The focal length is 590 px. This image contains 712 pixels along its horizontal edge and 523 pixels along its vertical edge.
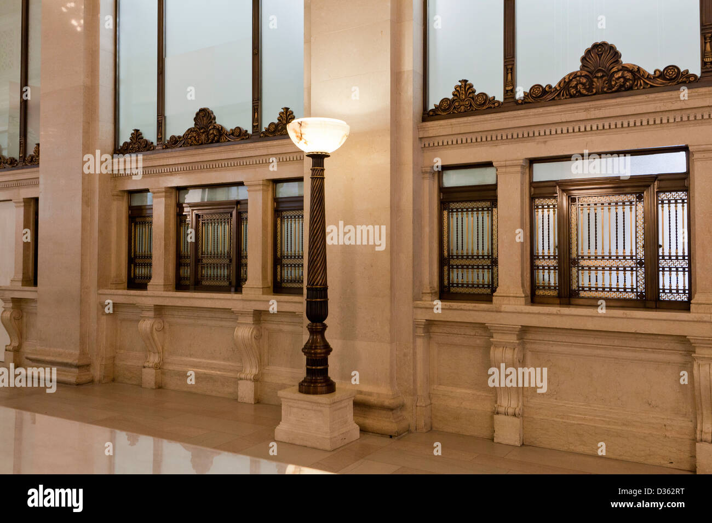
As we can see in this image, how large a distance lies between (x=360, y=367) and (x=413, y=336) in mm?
645

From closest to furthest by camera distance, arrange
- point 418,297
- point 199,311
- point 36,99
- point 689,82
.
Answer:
point 689,82 → point 418,297 → point 199,311 → point 36,99

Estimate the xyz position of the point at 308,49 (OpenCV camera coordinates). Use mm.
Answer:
(-540, -2418, 6727)

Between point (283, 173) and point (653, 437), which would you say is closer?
point (653, 437)

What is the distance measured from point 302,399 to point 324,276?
1186 millimetres

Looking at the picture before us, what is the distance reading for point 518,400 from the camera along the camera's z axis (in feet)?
18.9

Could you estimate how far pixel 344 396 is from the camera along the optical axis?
18.6 feet

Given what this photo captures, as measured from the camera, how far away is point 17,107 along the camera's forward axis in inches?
381

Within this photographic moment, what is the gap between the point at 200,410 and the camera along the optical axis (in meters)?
7.00

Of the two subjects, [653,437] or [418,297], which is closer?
[653,437]

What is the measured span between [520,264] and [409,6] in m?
2.90

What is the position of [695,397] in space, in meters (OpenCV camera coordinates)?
(2.88, 1.16, 5.00)

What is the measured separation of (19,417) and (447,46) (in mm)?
5688

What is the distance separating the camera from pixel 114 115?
873 cm

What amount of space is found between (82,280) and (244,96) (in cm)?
354

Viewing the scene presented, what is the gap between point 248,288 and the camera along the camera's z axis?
7395 mm

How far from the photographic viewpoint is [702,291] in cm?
499

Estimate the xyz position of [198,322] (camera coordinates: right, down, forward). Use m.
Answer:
(-2.13, 0.82, 7.97)

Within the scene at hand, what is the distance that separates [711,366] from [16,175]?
32.6ft

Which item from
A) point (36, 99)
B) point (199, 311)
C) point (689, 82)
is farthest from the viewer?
point (36, 99)

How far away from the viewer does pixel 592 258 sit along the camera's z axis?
18.5 ft

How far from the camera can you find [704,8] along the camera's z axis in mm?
5121

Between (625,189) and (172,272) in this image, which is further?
(172,272)
